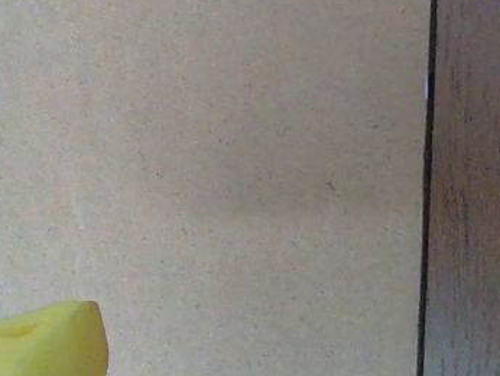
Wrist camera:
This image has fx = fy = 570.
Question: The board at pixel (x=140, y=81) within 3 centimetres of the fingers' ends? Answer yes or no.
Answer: No

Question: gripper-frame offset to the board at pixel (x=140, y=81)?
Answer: Left 4.0 centimetres, up 2.3 centimetres, forward 4.9 centimetres

